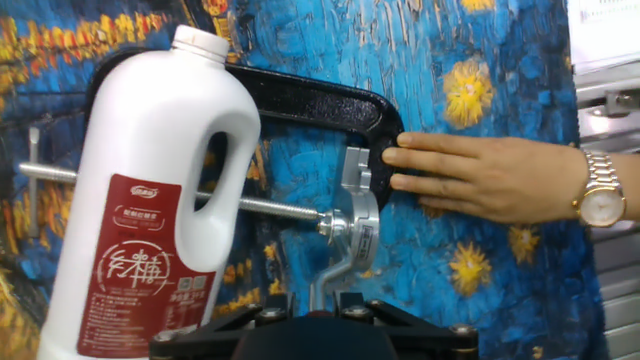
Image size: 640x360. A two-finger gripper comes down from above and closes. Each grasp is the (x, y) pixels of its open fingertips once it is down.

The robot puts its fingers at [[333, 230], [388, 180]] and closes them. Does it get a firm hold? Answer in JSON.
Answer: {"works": false, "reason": "finger_hits_object"}

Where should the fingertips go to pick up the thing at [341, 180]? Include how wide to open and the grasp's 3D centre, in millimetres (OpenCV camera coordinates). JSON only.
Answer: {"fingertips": [[323, 200], [382, 215]], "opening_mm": 55, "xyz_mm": [26, 28, 393]}

